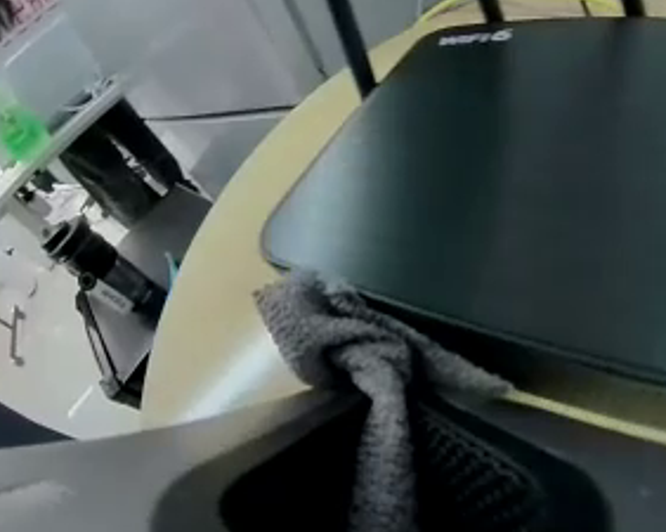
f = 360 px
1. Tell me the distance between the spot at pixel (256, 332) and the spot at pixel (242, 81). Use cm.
Straight line: 34 cm.
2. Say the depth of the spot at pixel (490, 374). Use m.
0.11 m.
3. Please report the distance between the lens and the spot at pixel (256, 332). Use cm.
I'd say 17 cm.
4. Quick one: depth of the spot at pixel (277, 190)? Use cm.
I'd estimate 23 cm.
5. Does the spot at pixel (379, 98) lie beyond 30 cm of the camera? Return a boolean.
False
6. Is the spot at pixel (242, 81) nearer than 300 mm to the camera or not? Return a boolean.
False
